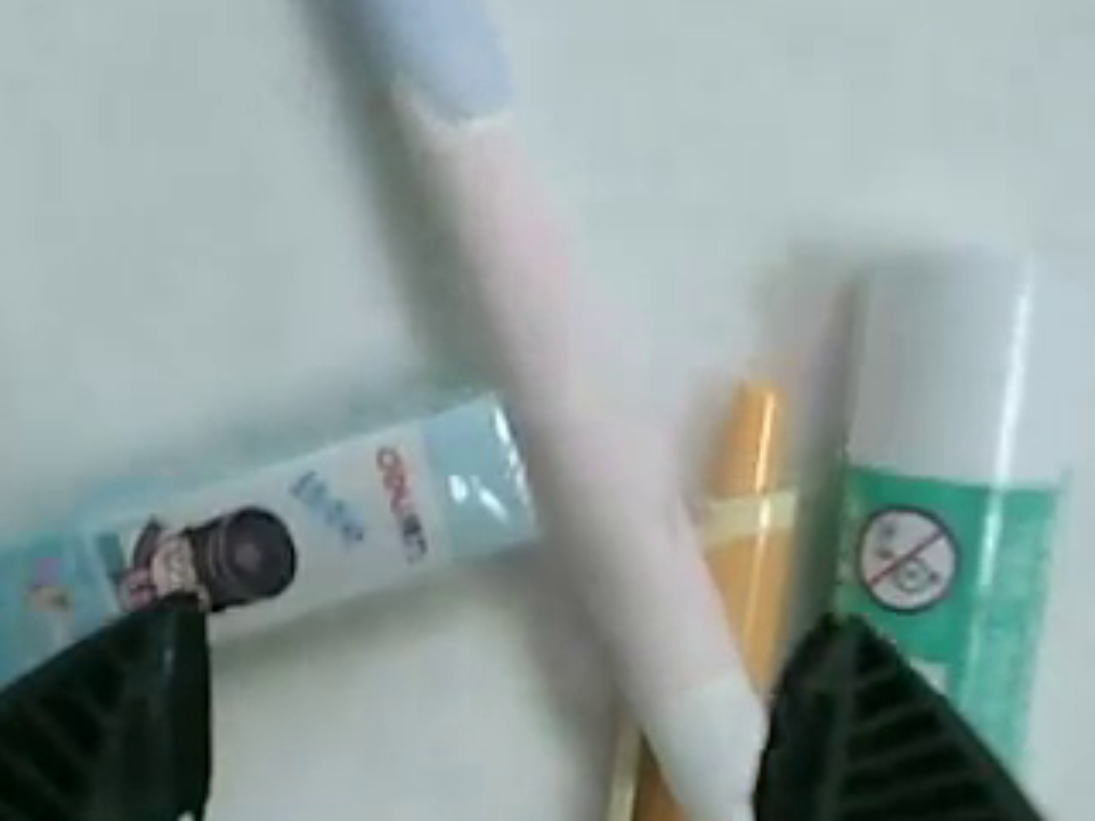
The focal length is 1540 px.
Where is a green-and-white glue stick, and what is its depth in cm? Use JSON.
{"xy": [966, 336], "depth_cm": 14.7}
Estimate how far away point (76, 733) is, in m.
0.115
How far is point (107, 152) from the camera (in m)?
0.165
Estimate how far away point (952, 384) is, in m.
0.146
